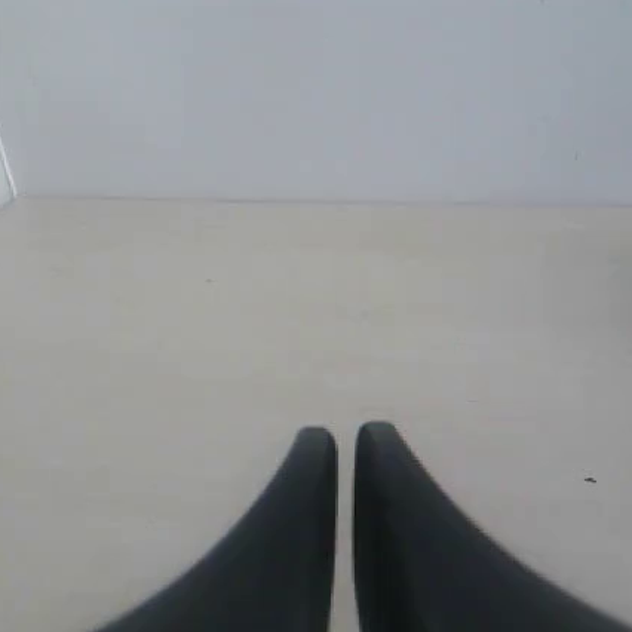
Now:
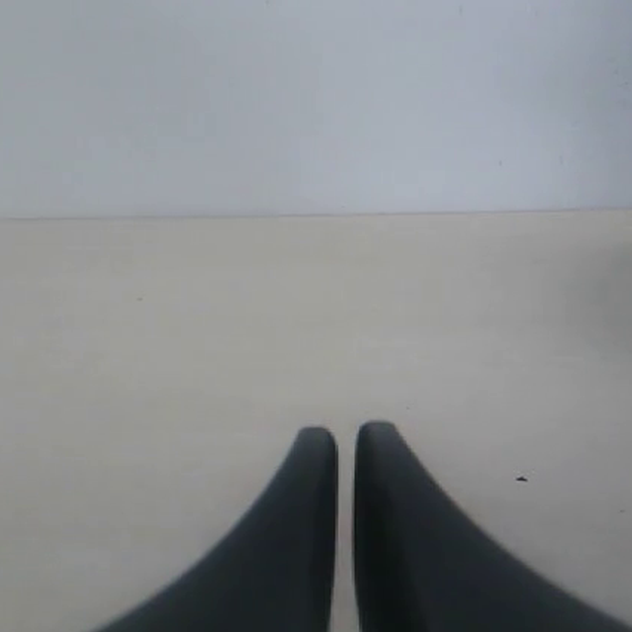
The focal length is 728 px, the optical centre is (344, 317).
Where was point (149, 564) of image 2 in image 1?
[213, 539]
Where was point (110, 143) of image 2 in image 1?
[185, 125]
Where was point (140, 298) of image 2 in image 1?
[208, 280]
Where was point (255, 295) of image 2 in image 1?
[321, 282]
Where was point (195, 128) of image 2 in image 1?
[268, 113]
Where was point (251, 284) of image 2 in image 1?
[317, 270]
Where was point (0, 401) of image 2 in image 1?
[75, 373]
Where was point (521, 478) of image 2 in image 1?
[589, 479]
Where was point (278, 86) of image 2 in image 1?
[352, 73]
